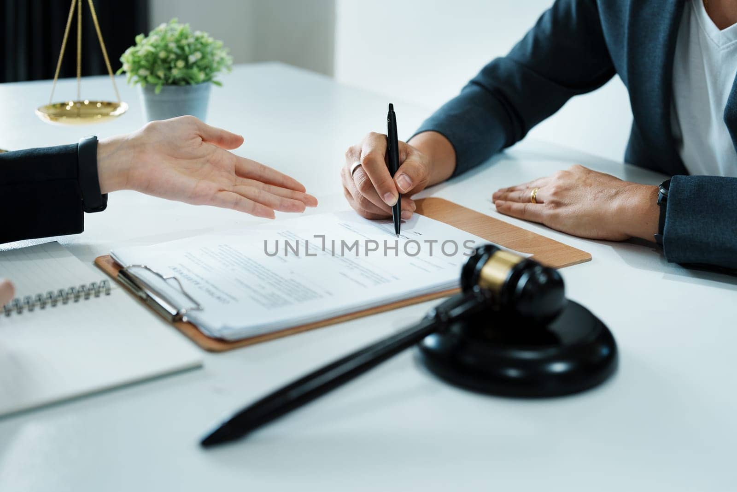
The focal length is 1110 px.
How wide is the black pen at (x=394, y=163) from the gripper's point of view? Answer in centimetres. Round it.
1 cm

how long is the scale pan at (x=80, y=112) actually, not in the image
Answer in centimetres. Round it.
9 cm

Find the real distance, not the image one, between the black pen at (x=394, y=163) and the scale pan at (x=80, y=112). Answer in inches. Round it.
14 in

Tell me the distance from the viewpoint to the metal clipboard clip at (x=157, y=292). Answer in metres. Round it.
0.74 m

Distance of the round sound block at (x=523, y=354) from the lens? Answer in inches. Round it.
25 in

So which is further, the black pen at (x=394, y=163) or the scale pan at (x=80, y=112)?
the scale pan

